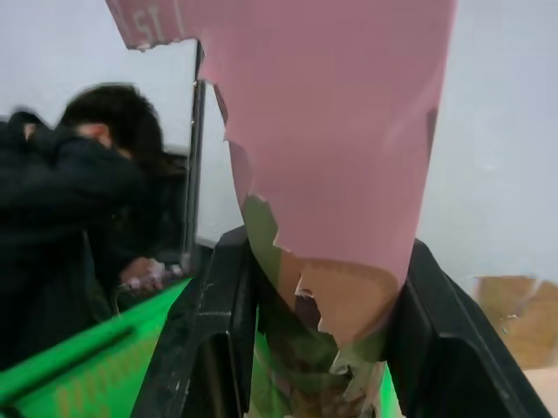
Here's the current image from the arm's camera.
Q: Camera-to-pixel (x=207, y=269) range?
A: Somewhere near 68 mm.
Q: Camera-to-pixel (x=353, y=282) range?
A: Somewhere near 61 mm.
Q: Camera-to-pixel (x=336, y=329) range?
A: Somewhere near 66 mm.
